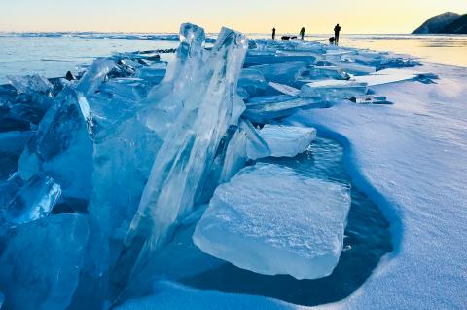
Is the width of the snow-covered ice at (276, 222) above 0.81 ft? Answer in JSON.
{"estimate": true}
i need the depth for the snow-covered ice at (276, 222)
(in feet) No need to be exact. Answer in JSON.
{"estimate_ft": 6}
